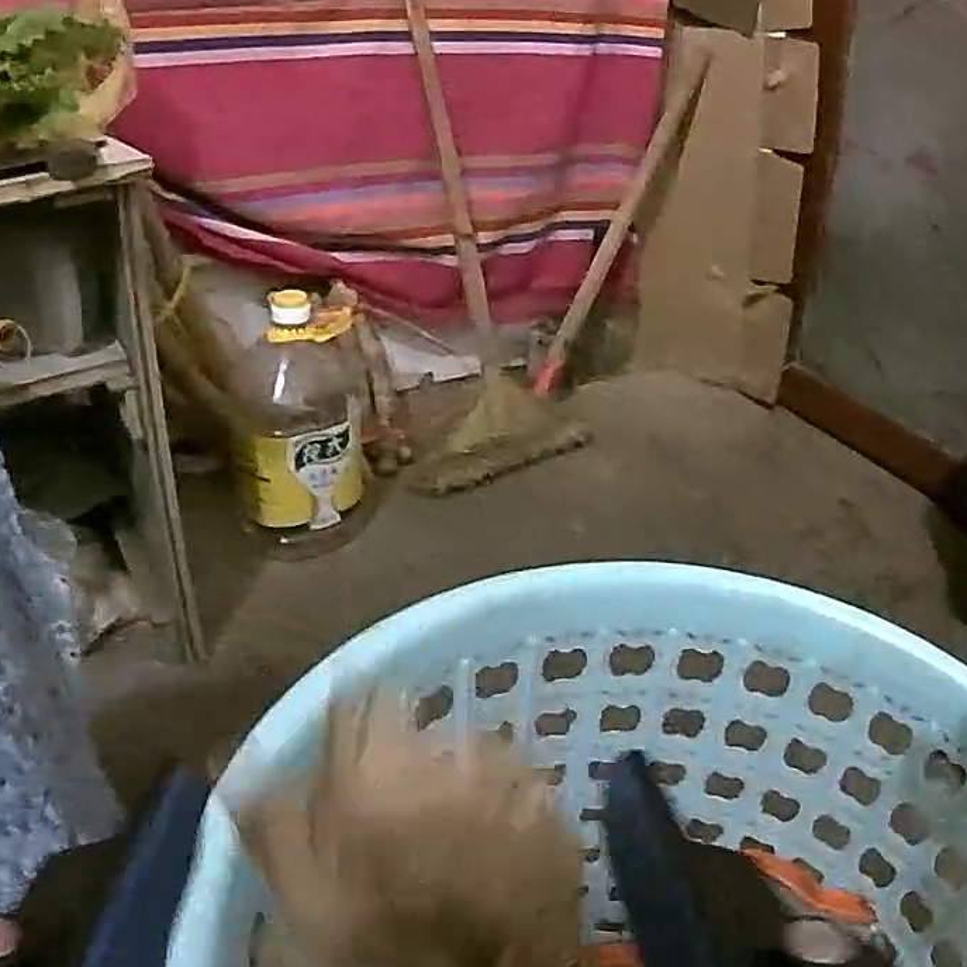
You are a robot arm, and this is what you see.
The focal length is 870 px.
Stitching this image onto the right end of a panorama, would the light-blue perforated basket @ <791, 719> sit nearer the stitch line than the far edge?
no
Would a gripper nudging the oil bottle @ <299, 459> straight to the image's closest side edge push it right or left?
left
